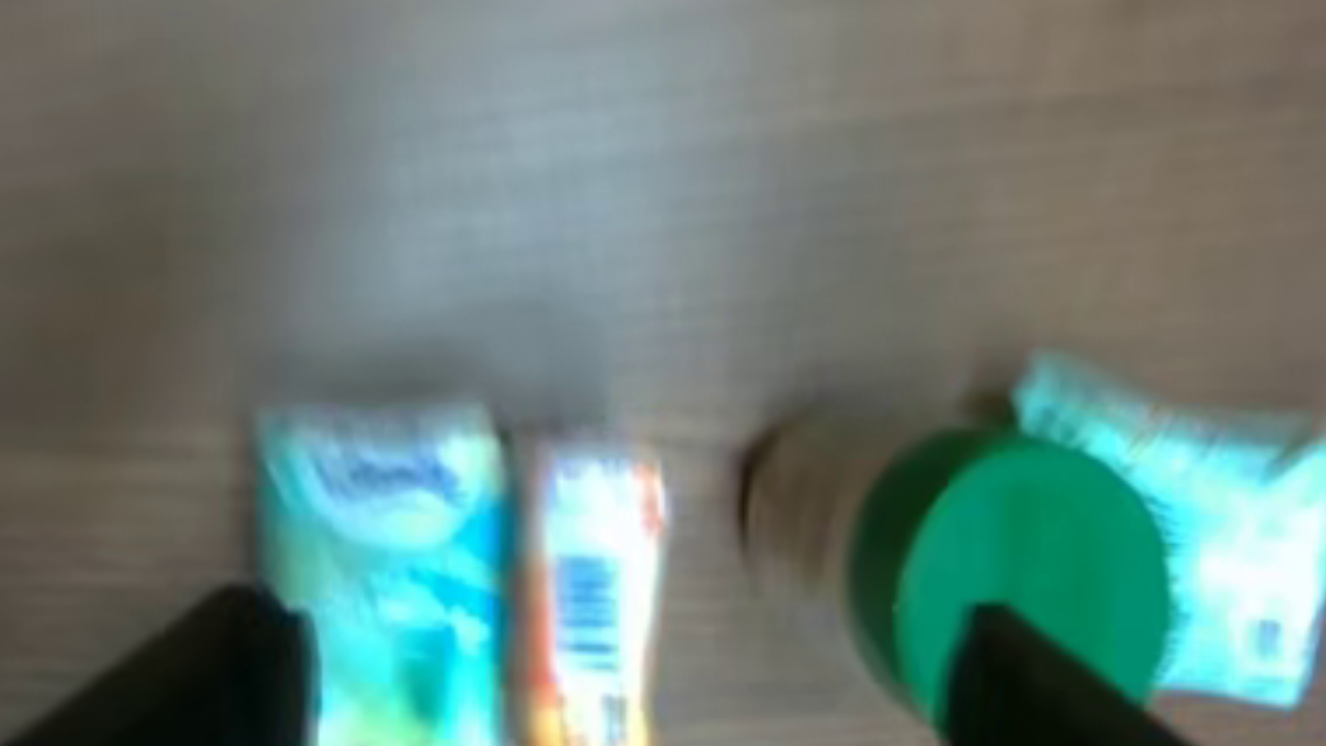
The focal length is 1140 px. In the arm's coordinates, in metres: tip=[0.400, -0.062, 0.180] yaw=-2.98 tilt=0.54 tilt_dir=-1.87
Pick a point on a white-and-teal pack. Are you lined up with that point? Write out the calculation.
White-and-teal pack: pixel (383, 478)
Going straight down, the gripper lands at: (425, 426)
Gap right in the image ≈ -0.009 m
Gap up in the image ≈ -0.011 m
Image right, in the arm's axes = (cos(yaw), sin(yaw)) = (cos(-2.98), sin(-2.98)) = (-0.987, -0.161)
Image up, in the arm's axes = (-sin(yaw), cos(yaw)) = (0.161, -0.987)
Move = gap right × image right + gap up × image up = -0.009 × (-0.987, -0.161) + (-0.011) × (0.161, -0.987) = (0.007, 0.012) m
Goal = tip + move = (0.400, -0.062) + (0.007, 0.012) = (0.407, -0.050) m
Length of the move = √(0.007² + 0.012²) = 0.014 m
Lined up (within 0.02 m)? 0.014 < 0.02, so yes
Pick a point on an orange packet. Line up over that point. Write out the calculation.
Orange packet: pixel (600, 492)
Going straight down, the gripper lands at: (425, 426)
Gap right in the image ≈ 0.034 m
Gap up in the image ≈ -0.012 m
Image right, in the arm's axes = (cos(yaw), sin(yaw)) = (cos(-2.98), sin(-2.98)) = (-0.987, -0.161)
Image up, in the arm's axes = (-sin(yaw), cos(yaw)) = (0.161, -0.987)
Move = gap right × image right + gap up × image up = 0.034 × (-0.987, -0.161) + (-0.012) × (0.161, -0.987) = (-0.035, 0.006) m
Goal = tip + move = (0.400, -0.062) + (-0.035, 0.006) = (0.365, -0.056) m
Length of the move = √((-0.035)² + 0.006²) = 0.036 m
Lined up to begin with (within 0.02 m)? 0.036 ≥ 0.02, so no
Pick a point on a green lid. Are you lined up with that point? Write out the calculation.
Green lid: pixel (1005, 523)
Going straight down, the gripper lands at: (425, 426)
Gap right in the image ≈ 0.107 m
Gap up in the image ≈ -0.015 m
Image right, in the arm's axes = (cos(yaw), sin(yaw)) = (cos(-2.98), sin(-2.98)) = (-0.987, -0.161)
Image up, in the arm's axes = (-sin(yaw), cos(yaw)) = (0.161, -0.987)
Move = gap right × image right + gap up × image up = 0.107 × (-0.987, -0.161) + (-0.015) × (0.161, -0.987) = (-0.108, -0.002) m
Goal = tip + move = (0.400, -0.062) + (-0.108, -0.002) = (0.292, -0.064) m
Length of the move = √((-0.108)² + (-0.002)²) = 0.108 m
Lined up (within 0.02 m)? 0.108 ≥ 0.02, so no
